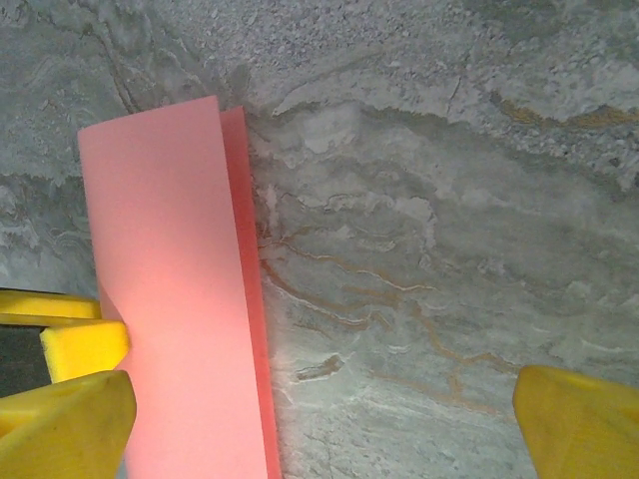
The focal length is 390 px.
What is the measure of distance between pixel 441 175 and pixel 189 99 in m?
0.124

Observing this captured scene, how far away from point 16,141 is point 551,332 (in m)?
0.356

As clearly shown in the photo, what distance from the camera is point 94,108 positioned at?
22.5 cm

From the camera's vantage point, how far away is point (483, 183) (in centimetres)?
11.5

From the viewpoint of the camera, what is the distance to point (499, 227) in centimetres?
11.4

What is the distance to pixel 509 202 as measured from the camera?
111mm

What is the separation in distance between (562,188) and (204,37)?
15.4cm

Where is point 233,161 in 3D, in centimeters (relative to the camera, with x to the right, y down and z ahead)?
(-3.8, -3.4, 16.8)

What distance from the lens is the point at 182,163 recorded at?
6.35 inches

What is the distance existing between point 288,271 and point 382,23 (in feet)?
0.314

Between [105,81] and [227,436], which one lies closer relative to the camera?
[227,436]

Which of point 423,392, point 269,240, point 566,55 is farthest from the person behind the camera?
point 269,240

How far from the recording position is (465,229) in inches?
4.68

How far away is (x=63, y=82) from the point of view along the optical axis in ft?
0.794

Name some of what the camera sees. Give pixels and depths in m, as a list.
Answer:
- marbled table (429, 200): 0.124 m

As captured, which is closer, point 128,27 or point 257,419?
point 257,419

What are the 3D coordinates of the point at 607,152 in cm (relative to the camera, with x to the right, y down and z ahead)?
(7.3, -2.2, 9.8)

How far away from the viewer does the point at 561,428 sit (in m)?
0.077
